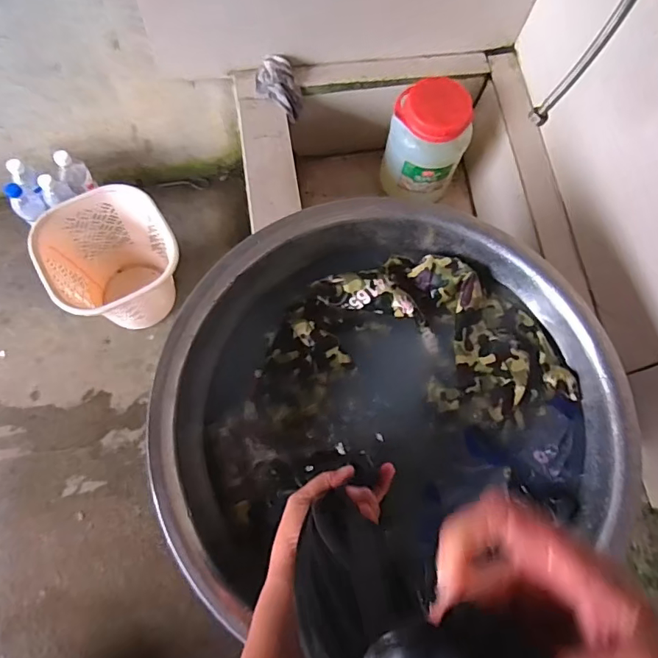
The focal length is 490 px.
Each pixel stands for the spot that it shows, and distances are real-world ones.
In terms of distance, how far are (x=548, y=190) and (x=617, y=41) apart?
0.946 feet

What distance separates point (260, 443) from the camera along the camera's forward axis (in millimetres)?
742

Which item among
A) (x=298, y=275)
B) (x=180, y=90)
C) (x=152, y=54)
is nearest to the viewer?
(x=298, y=275)

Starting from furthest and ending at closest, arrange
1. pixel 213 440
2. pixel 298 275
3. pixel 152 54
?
pixel 152 54
pixel 298 275
pixel 213 440

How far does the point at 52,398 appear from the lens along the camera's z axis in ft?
4.046

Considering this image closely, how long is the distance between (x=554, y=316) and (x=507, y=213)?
16.05 inches

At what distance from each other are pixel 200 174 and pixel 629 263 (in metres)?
1.116

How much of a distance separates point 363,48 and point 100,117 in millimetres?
641

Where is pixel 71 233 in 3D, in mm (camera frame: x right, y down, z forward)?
(-594, -220, 1142)

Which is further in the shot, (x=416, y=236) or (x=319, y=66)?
(x=319, y=66)

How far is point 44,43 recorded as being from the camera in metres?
0.998

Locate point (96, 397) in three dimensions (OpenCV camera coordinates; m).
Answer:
(-0.564, 0.165, 1.197)

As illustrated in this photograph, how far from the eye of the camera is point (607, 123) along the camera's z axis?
34.00 inches

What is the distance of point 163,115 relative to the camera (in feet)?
4.001

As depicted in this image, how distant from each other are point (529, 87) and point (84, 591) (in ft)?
4.948

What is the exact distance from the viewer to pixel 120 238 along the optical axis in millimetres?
1212

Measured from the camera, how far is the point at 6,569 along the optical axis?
42.84 inches

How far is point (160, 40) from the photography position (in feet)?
3.378

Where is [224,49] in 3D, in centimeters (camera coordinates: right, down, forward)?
(-23.1, -61.6, 108.9)

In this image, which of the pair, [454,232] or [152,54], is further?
[152,54]

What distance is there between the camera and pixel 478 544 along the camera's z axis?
0.711ft

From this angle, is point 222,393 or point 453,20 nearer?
point 222,393

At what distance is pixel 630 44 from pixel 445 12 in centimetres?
43.1
